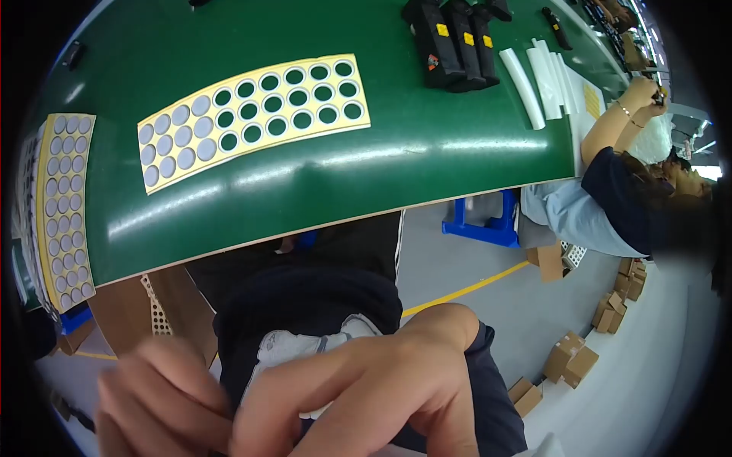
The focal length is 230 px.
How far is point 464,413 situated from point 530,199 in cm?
73.5

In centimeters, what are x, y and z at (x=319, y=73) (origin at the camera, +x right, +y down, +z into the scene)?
(-6.1, -20.2, 23.4)

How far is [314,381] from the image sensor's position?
0.235ft

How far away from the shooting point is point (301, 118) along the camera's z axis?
245mm

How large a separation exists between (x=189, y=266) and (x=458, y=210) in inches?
41.94

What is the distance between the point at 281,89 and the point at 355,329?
1.058ft

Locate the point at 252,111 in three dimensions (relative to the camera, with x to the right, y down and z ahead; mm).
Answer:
(-140, -150, 226)

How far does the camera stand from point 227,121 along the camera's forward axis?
21.9 centimetres

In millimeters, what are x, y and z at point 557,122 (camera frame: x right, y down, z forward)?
(441, -267, 364)

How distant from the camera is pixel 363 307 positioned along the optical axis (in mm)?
396

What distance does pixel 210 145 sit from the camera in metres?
0.216

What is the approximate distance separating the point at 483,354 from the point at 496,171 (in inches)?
11.28

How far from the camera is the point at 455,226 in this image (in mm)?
1093

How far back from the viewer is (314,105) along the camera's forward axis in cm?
24.3

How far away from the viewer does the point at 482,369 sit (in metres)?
0.244

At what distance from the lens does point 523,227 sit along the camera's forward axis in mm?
717

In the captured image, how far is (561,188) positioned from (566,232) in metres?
0.148
